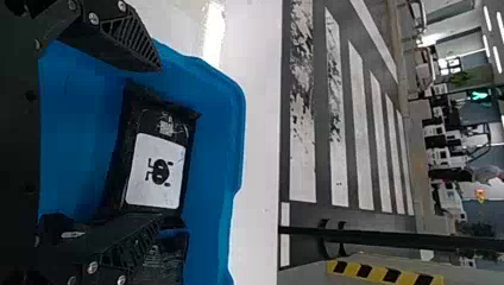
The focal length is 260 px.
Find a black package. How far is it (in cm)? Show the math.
Position in the image: (151, 157)
Opposite edges: (117, 144), (189, 159)
Apparent size = √((189 − 117)² + (159 − 144)²) = 74 px
True size ≈ 7.3 cm
Depth = focal length × true size ÷ apparent size = 260 × 7.3 ÷ 74 = 25.6 cm
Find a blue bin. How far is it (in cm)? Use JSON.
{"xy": [82, 83], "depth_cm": 22.8}
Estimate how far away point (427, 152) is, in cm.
776.3
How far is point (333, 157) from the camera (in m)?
2.517
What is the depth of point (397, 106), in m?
5.566
